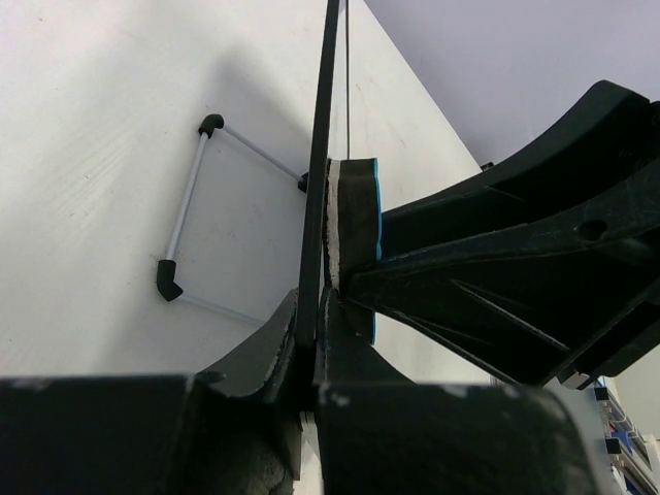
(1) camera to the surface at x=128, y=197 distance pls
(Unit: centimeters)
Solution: 25.1 centimeters
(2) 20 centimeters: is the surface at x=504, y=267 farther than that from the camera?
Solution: No
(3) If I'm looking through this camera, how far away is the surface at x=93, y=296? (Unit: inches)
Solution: 8.5 inches
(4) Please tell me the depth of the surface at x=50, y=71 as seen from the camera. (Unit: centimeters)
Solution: 24.1 centimeters
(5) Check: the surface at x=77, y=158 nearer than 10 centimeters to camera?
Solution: No
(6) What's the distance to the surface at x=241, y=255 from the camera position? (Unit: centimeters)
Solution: 30.2 centimeters
